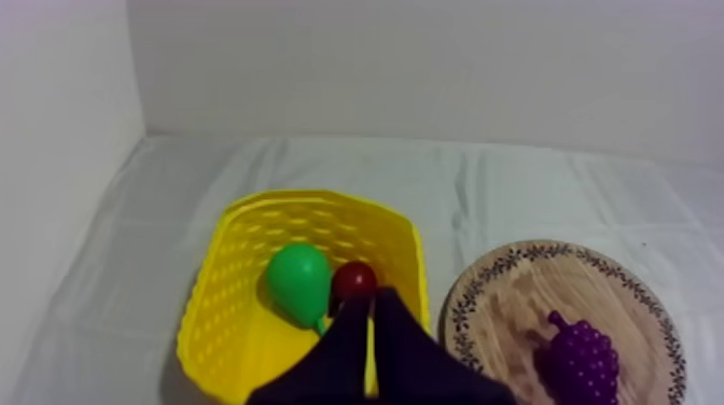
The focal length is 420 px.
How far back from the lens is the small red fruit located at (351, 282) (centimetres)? 42.7 centimetres or so.
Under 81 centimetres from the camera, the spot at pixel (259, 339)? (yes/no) Yes.
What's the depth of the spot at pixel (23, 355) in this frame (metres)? It's 0.347 metres away.
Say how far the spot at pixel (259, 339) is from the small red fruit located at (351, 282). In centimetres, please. I'd say 11.6 centimetres.
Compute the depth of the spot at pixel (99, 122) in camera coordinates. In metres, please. It's 0.545 metres away.
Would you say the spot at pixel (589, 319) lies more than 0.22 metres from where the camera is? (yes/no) Yes.
